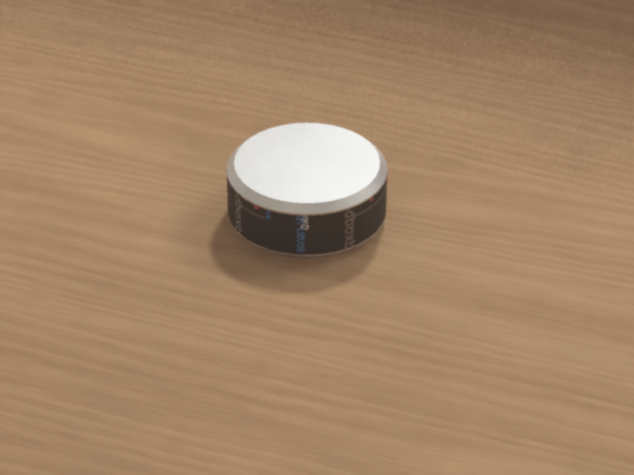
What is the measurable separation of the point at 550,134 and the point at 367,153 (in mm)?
134

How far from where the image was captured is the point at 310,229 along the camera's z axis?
1.141 m

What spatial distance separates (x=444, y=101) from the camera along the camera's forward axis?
50.56 inches

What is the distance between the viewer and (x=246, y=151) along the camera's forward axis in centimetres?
117.6

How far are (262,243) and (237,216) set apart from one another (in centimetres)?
2.1

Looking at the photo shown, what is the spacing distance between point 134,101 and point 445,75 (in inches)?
7.26

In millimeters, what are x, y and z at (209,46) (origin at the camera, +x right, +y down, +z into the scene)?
(-65, -116, 1336)

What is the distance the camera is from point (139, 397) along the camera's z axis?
106.4 centimetres

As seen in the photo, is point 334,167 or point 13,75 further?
point 13,75

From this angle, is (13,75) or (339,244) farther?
(13,75)

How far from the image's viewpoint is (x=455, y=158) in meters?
1.235

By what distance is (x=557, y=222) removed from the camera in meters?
1.184

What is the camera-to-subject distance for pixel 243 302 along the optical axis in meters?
1.126

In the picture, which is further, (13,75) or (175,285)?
(13,75)

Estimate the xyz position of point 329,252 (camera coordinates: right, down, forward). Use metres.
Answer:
(0.006, 0.008, 1.152)

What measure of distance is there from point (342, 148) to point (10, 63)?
24.7 cm

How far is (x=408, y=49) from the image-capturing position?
4.371 feet

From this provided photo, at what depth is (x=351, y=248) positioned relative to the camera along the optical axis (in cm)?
116.0

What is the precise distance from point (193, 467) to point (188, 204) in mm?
216

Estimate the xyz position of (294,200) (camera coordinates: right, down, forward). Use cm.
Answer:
(-1.1, -1.9, 113.9)

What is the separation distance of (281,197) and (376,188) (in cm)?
5.1
